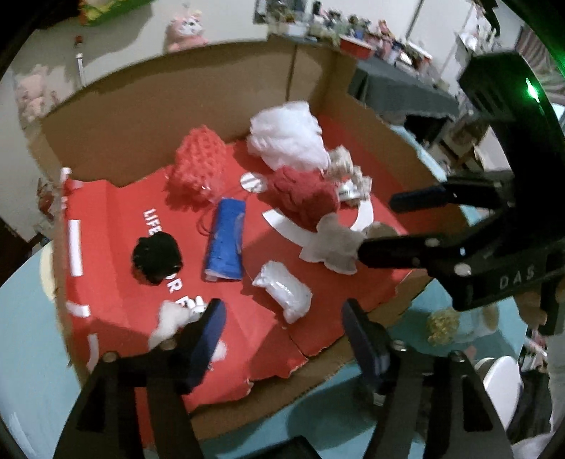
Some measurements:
Between pixel (363,345) and pixel (232,267), the one that lies farther from the camera is pixel (232,267).
Pixel (308,88) is at a depth of 24.6 centimeters.
Looking at pixel (332,408) and pixel (296,156), what sits nearer the lens is pixel (332,408).
The real-world distance between pixel (232,267) and pixel (363,345) is approximately 11.8 centimeters.
Pixel (308,366) lies at roughly 13.3 centimeters from the camera.
